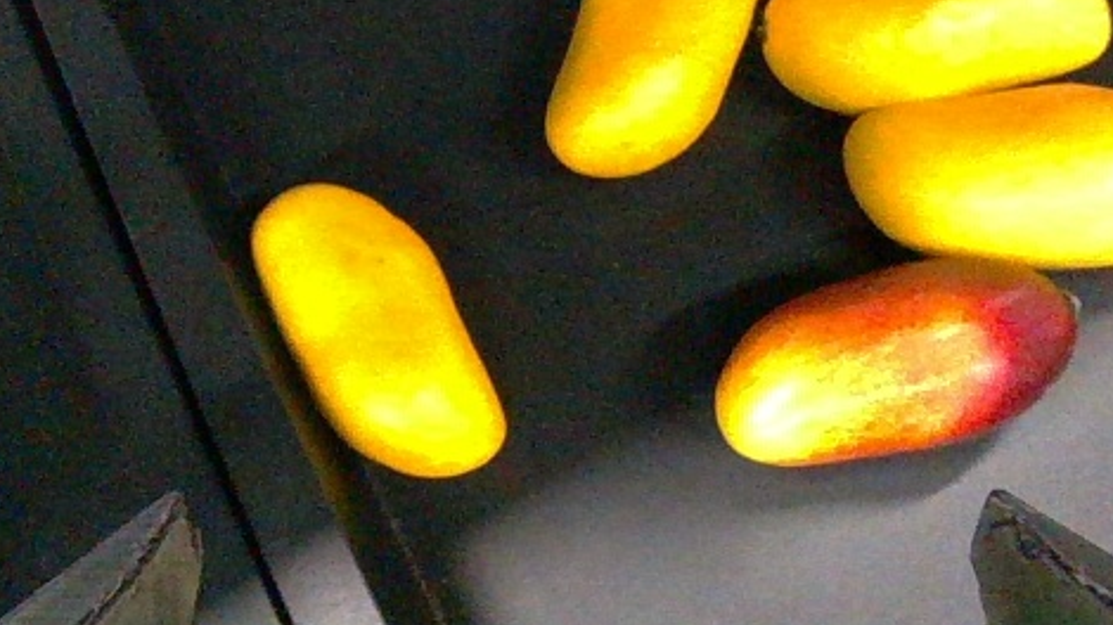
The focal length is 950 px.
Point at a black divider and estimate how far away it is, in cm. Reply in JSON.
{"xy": [136, 202], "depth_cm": 34.3}
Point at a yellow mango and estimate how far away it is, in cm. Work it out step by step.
Pixel: (375, 327)
Edges: (311, 185), (439, 478)
Size in pixels = √((439 − 311)² + (478 − 185)²) = 320 px
Actual size ≈ 11.7 cm
Distance from the camera = focal length × actual size ÷ size in pixels = 950 × 11.7 ÷ 320 = 34.7 cm
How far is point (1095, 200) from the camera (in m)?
0.305
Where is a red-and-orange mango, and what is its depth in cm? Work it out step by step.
Pixel: (896, 358)
Edges: (716, 407), (1076, 317)
Size in pixels = √((1076 − 716)² + (407 − 317)²) = 371 px
Actual size ≈ 11.8 cm
Distance from the camera = focal length × actual size ÷ size in pixels = 950 × 11.8 ÷ 371 = 30.2 cm
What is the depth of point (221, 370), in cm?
31.7
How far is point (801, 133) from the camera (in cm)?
36.9
